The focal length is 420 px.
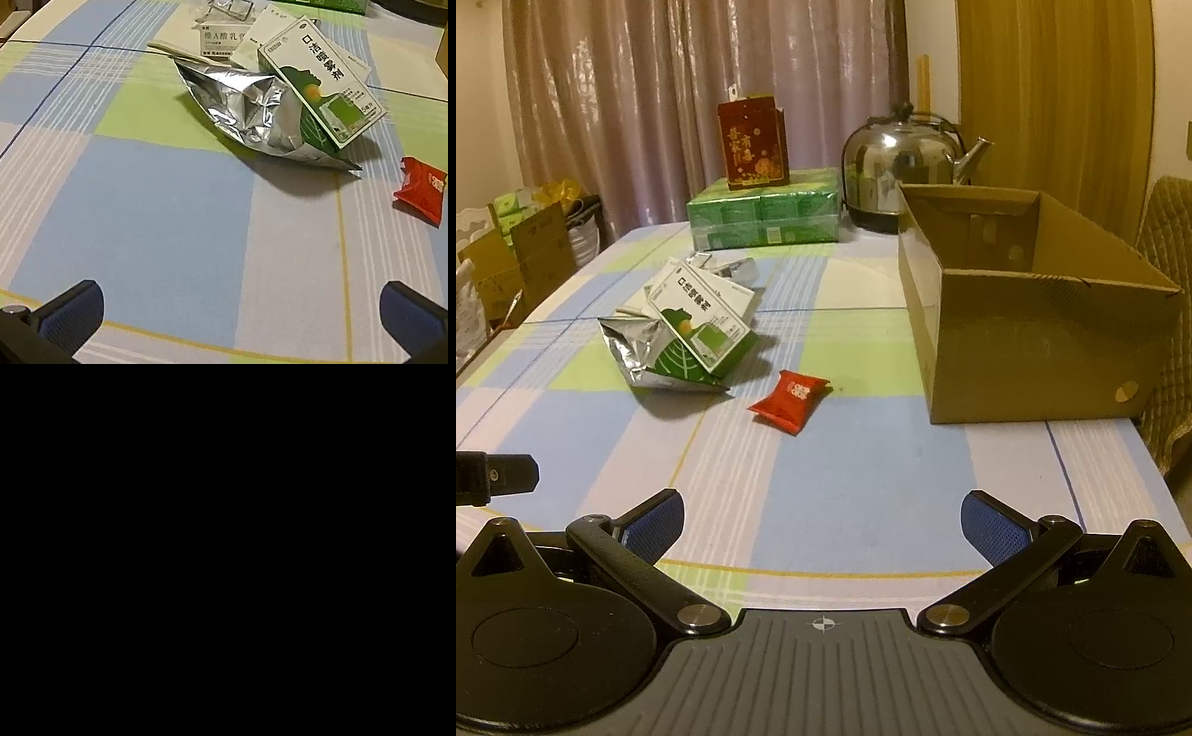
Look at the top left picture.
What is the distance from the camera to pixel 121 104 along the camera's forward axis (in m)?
0.400

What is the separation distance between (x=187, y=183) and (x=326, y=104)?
132 millimetres

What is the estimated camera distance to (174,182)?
330mm

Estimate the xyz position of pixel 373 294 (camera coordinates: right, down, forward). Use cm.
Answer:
(10.0, 7.6, 26.5)

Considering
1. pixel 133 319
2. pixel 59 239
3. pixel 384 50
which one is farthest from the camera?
pixel 384 50

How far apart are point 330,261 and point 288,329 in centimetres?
6.3

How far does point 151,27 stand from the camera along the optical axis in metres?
0.534

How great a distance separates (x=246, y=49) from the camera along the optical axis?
386 millimetres

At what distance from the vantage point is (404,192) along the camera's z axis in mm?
323

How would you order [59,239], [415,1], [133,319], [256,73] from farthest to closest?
[415,1] > [256,73] > [59,239] > [133,319]

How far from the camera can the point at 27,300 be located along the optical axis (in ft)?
0.787

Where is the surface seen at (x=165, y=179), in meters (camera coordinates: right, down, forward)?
(-0.046, -0.002, 0.330)

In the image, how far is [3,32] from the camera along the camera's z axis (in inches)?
48.04

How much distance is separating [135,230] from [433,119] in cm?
35.0

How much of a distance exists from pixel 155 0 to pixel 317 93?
38.0 cm

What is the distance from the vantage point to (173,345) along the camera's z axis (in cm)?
23.1

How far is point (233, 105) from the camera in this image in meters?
0.354

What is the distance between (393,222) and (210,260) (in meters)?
0.149

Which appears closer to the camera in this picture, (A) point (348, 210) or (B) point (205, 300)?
(B) point (205, 300)

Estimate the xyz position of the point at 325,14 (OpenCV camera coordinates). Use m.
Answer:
(0.160, -0.270, 0.628)

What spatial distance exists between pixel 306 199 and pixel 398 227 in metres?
0.077

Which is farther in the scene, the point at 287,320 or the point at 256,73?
the point at 256,73

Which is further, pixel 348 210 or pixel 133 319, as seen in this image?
pixel 348 210
